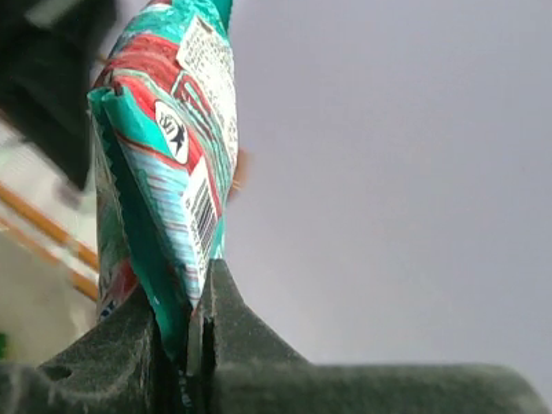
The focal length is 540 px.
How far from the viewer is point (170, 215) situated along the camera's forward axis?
0.10 metres

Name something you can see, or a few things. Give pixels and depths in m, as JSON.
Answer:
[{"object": "teal-and-red packet", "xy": [170, 171], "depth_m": 0.105}]

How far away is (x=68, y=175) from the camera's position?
0.32 metres

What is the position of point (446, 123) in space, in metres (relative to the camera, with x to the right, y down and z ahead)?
(0.229, -0.114, 0.762)

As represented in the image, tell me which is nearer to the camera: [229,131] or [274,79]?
[229,131]

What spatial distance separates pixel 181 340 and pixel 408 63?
0.76m

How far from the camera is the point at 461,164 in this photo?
75.0 centimetres

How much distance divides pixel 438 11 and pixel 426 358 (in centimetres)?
47.6

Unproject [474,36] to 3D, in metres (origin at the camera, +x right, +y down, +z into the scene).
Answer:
(0.262, -0.228, 0.749)

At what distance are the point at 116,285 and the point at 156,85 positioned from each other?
1.72 inches

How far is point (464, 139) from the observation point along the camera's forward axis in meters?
0.75

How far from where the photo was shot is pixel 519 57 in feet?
2.36

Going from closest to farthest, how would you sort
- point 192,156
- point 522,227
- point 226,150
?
point 192,156
point 226,150
point 522,227

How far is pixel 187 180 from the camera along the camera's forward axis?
11.0cm

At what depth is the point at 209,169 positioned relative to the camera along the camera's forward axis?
0.12m

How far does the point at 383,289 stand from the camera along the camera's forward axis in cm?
79.2

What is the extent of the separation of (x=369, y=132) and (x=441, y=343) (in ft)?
1.01

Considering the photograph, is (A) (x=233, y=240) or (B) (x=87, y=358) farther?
(A) (x=233, y=240)
